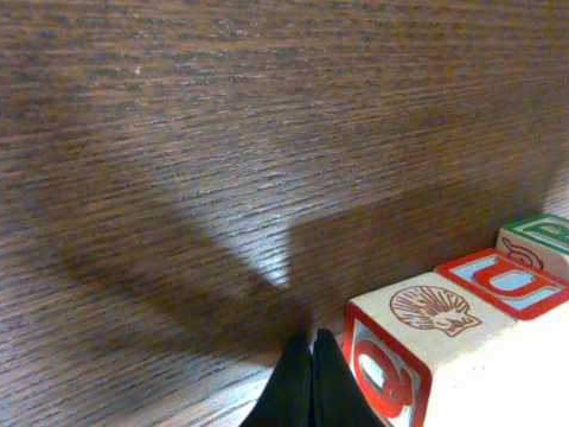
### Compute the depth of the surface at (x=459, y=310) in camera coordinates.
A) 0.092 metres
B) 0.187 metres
A

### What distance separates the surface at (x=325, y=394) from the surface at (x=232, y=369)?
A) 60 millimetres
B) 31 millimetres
B

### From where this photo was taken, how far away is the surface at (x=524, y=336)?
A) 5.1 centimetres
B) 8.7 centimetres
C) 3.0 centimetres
B

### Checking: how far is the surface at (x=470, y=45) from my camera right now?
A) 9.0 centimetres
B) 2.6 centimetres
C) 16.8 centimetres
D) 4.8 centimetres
A

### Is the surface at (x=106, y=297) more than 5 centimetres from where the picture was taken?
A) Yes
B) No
A

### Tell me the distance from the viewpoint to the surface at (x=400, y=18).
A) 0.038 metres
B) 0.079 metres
B

